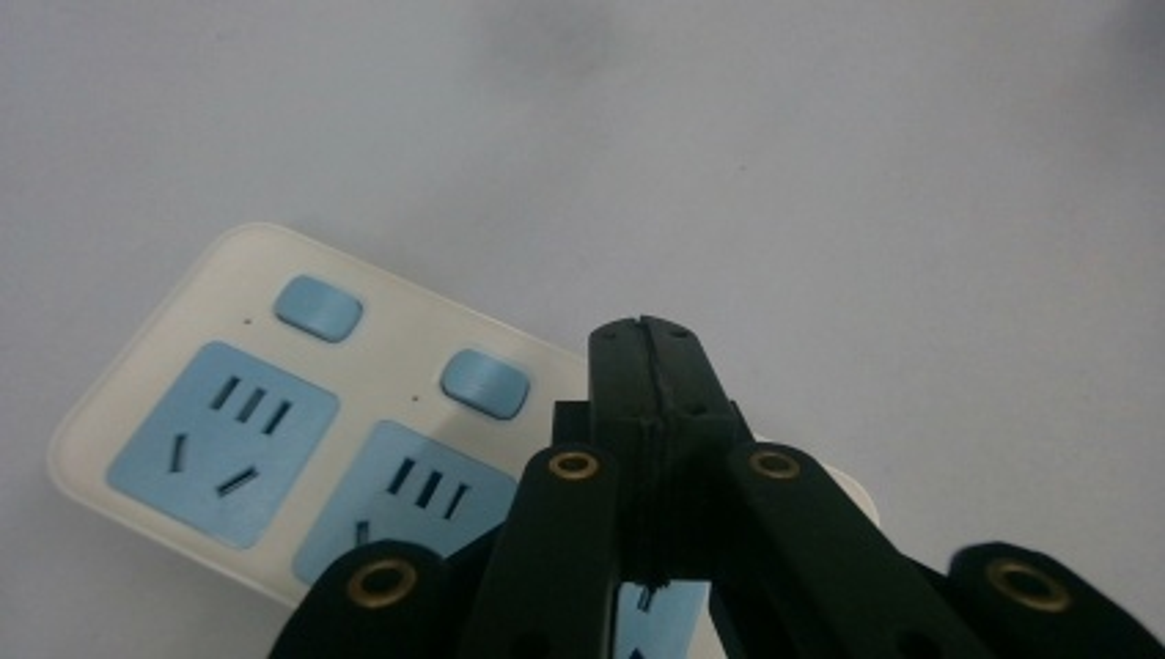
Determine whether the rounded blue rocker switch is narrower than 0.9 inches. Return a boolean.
True
